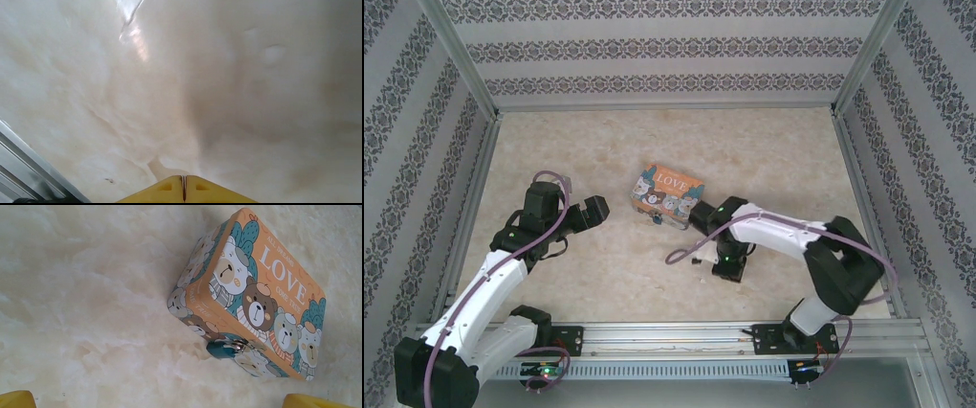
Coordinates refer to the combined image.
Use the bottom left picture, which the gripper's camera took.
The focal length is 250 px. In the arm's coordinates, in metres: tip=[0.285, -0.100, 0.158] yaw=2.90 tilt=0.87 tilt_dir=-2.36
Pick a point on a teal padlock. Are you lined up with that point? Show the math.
Teal padlock: pixel (224, 347)
Where the gripper would land if it went straight down: (69, 389)
Gap right in the picture ≈ 0.160 m
Gap up in the picture ≈ 0.045 m
Picture right, in the arm's axes = (cos(yaw), sin(yaw)) = (cos(2.90), sin(2.90)) = (-0.971, 0.239)
Picture up, in the arm's axes = (-sin(yaw), cos(yaw)) = (-0.239, -0.971)
Move = gap right × picture right + gap up × picture up = 0.160 × (-0.971, 0.239) + 0.045 × (-0.239, -0.971) = (-0.166, -0.005) m
Goal = tip + move = (0.285, -0.100) + (-0.166, -0.005) = (0.119, -0.105) m
Distance to move = √((-0.166)² + (-0.005)²) = 0.166 m
Lined up (within 0.02 m)? 0.166 ≥ 0.02, so no
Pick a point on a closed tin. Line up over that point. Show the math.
Closed tin: pixel (255, 297)
Where the gripper would land if it went straight down: (69, 389)
Gap right in the picture ≈ 0.155 m
Gap up in the picture ≈ 0.090 m
Picture right, in the arm's axes = (cos(yaw), sin(yaw)) = (cos(2.90), sin(2.90)) = (-0.971, 0.239)
Picture up, in the arm's axes = (-sin(yaw), cos(yaw)) = (-0.239, -0.971)
Move = gap right × picture right + gap up × picture up = 0.155 × (-0.971, 0.239) + 0.090 × (-0.239, -0.971) = (-0.172, -0.050) m
Goal = tip + move = (0.285, -0.100) + (-0.172, -0.050) = (0.113, -0.150) m
Distance to move = √((-0.172)² + (-0.050)²) = 0.179 m
Lined up before moving (within 0.02 m)? 0.179 ≥ 0.02, so no
